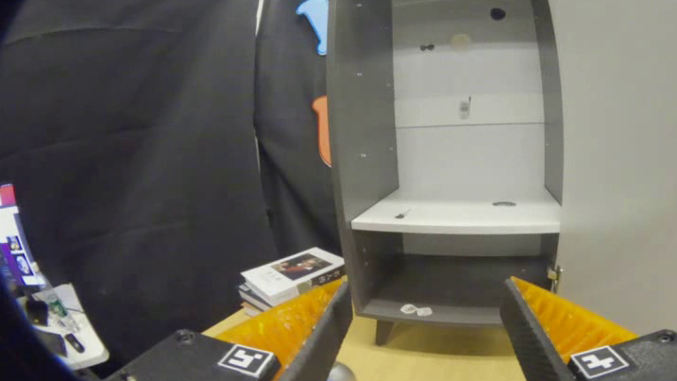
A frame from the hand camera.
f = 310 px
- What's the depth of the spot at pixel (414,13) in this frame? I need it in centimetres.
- Approximately 62.4 cm
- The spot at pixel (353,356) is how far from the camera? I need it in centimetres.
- Approximately 58.4 cm
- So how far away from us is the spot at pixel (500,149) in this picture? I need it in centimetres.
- Approximately 61.1 cm
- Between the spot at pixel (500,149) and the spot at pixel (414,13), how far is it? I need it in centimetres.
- Approximately 44.6 cm
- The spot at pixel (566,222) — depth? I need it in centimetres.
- Approximately 34.4 cm
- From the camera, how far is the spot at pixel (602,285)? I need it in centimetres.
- Approximately 22.6 cm
